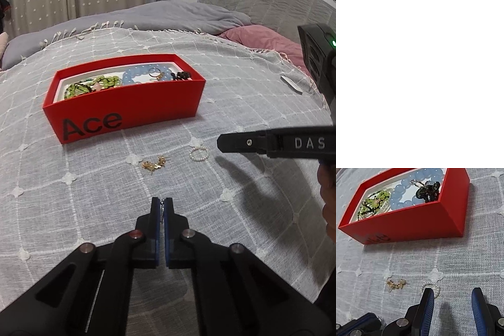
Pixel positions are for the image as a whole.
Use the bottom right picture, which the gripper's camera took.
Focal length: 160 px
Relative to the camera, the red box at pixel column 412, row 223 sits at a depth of sixteen centimetres.
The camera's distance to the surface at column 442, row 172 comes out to sixteen centimetres.
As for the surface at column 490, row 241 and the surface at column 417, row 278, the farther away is the surface at column 417, row 278.
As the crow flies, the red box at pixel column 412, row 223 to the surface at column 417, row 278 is six centimetres.
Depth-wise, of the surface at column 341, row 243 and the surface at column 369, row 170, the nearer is the surface at column 341, row 243.
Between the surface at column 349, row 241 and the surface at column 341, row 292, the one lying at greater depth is the surface at column 349, row 241.
